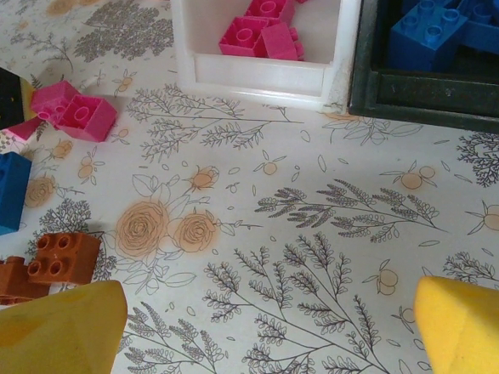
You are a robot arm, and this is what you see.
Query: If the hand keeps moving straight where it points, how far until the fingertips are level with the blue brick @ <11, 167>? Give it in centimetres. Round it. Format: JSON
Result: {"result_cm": 17}
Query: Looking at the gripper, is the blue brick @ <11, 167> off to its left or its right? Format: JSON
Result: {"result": "left"}
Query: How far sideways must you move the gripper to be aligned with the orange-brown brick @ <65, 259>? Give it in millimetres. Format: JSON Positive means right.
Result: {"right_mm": -127}
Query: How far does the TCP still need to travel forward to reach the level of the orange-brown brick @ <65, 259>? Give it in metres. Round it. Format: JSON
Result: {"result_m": 0.10}
